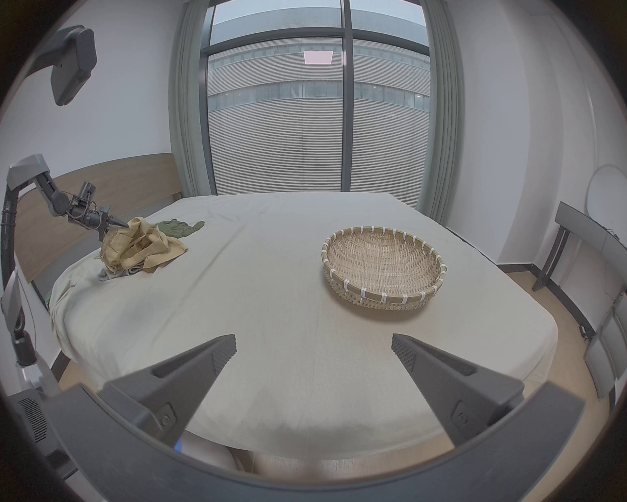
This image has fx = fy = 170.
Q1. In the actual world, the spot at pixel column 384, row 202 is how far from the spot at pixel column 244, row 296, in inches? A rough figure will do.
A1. 41 inches.

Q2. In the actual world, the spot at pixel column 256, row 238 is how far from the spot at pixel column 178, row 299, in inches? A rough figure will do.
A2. 13 inches.

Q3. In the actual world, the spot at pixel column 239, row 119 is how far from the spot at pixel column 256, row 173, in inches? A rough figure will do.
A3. 24 inches.

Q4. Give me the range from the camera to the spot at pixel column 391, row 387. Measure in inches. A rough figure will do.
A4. 7 inches.

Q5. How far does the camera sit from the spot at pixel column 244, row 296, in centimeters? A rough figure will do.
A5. 35 centimeters.

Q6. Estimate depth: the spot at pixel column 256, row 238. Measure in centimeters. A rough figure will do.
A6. 59 centimeters.

